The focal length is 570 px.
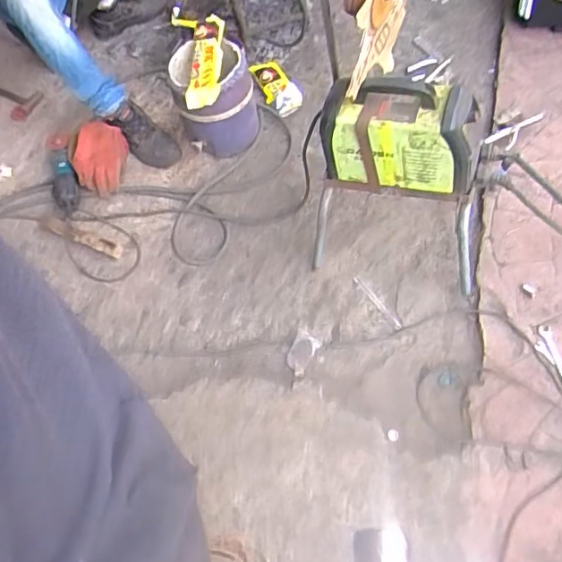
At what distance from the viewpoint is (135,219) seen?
5.117 feet

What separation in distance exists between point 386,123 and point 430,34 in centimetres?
89.7

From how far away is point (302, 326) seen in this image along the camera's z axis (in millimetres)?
1363

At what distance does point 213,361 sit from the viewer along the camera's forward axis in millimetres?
1362

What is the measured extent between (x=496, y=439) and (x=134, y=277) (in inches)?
36.98

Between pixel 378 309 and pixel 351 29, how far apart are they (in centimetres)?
98.2

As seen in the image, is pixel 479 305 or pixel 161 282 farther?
pixel 161 282

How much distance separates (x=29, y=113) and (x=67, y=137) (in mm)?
269

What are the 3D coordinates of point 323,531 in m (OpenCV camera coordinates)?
(0.087, 0.510, 1.160)

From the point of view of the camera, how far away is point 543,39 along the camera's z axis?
1689 millimetres

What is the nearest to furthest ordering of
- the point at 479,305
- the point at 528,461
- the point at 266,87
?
1. the point at 528,461
2. the point at 479,305
3. the point at 266,87

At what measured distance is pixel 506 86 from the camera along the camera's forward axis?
1647 millimetres

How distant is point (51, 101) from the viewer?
5.682 ft

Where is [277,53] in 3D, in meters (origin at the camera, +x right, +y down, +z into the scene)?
(-0.010, -0.734, 1.835)

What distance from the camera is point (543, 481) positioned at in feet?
3.74

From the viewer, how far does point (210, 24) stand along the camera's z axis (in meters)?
1.49

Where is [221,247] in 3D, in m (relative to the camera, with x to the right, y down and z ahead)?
(-0.157, -0.089, 1.502)

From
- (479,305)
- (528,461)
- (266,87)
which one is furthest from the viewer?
(266,87)

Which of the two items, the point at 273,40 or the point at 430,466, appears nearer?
the point at 430,466

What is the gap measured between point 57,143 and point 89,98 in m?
0.17

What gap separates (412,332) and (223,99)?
29.35 inches

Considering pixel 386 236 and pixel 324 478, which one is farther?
pixel 386 236

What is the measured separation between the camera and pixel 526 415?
120.1cm
